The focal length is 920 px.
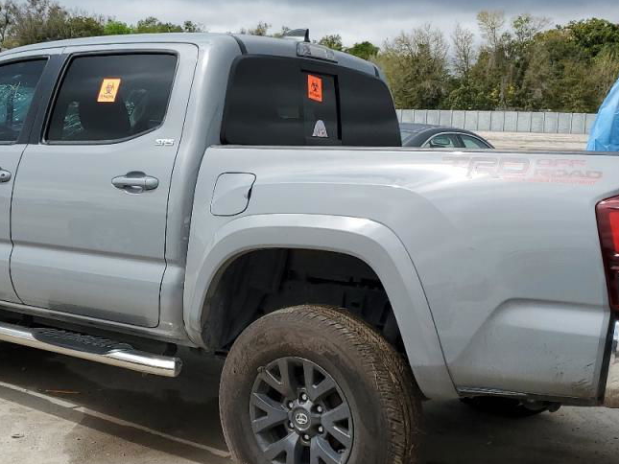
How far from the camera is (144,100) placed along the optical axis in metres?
4.34

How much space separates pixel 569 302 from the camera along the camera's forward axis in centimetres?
318

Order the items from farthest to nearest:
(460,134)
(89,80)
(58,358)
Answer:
1. (460,134)
2. (58,358)
3. (89,80)

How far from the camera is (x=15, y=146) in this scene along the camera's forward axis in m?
4.73

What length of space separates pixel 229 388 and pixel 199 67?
146 cm

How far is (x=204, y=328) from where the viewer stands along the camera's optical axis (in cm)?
402

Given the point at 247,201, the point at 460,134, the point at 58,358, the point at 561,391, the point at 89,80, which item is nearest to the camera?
the point at 561,391

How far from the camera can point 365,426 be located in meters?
3.47

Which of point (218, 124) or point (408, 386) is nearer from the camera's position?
point (408, 386)

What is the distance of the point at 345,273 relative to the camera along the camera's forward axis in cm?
399

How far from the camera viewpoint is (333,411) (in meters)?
3.60

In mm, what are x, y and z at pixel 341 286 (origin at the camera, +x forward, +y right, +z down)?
(4071, 135, 239)

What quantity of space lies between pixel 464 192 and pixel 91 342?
6.62ft

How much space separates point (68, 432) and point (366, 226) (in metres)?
2.13

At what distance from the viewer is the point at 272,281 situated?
13.6 feet

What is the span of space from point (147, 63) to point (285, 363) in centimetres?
167

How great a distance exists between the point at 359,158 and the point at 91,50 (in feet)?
5.85

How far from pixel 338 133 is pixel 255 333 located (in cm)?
156

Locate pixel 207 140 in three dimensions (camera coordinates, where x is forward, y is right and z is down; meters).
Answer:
(4.09, -0.45, -0.41)

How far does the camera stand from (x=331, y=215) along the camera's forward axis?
142 inches

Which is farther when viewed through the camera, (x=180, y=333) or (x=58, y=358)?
(x=58, y=358)

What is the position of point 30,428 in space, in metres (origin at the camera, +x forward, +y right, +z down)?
(4.68, -1.46, 1.02)
